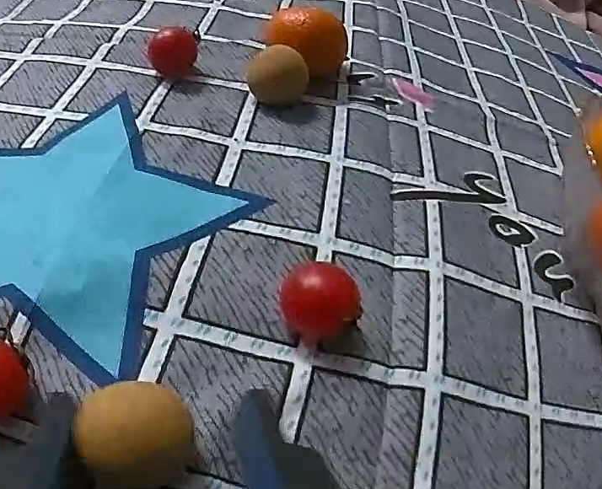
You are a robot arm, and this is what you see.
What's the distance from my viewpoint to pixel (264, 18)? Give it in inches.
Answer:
around 11.1 inches
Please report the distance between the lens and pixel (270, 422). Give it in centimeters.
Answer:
around 10.6 centimeters
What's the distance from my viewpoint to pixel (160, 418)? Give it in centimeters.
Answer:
around 10.2 centimeters
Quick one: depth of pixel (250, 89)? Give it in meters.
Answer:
around 0.217 meters
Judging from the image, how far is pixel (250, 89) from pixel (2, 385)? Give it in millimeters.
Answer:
around 159 millimeters
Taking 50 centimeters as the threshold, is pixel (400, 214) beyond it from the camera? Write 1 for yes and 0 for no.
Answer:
0
